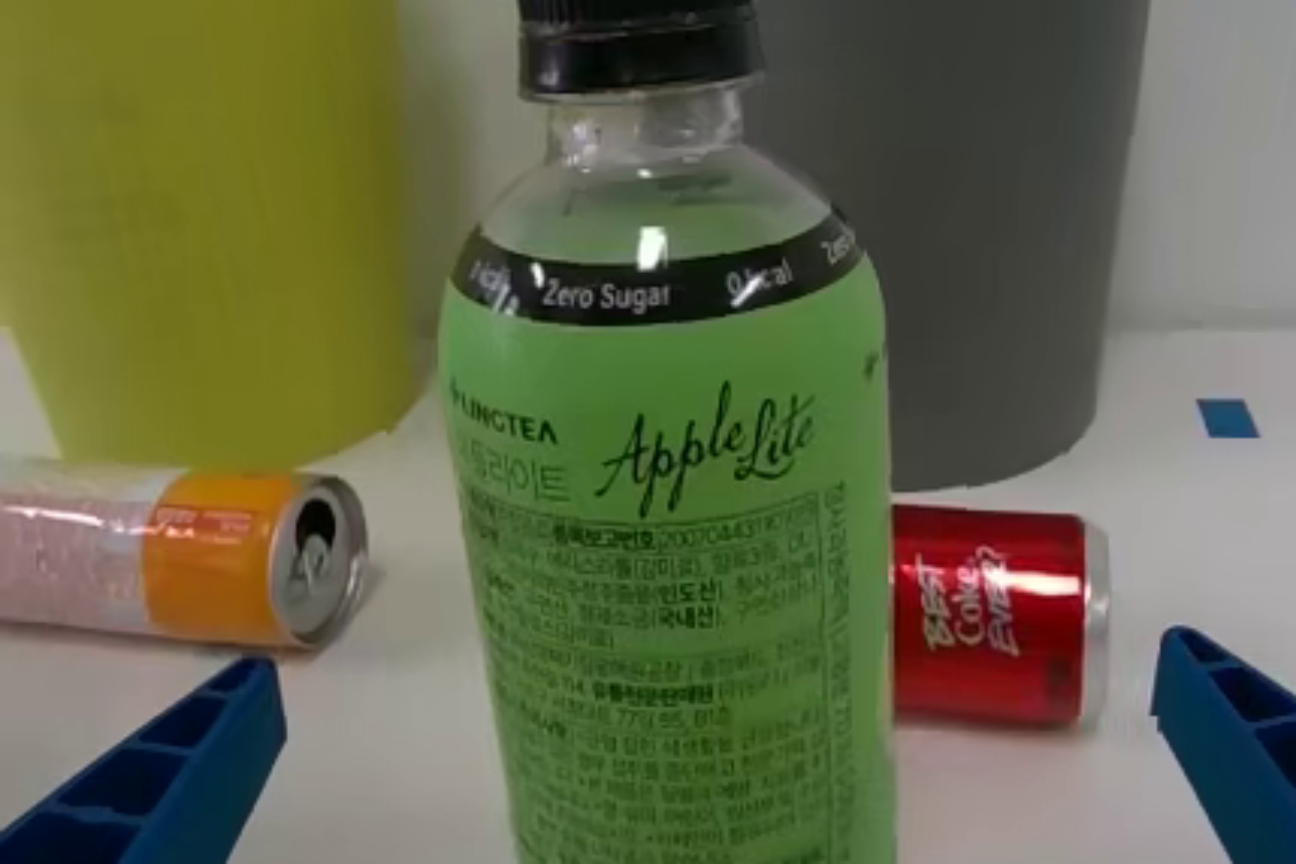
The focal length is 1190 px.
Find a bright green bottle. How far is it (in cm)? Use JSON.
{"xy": [672, 629], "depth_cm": 14.9}
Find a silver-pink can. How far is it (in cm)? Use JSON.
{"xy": [176, 554], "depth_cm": 34.7}
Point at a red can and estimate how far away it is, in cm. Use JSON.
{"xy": [995, 617], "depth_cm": 28.8}
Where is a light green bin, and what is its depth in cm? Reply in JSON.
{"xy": [194, 164], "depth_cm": 42.3}
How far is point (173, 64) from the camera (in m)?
0.41
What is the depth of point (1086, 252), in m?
0.42
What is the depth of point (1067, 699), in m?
0.29
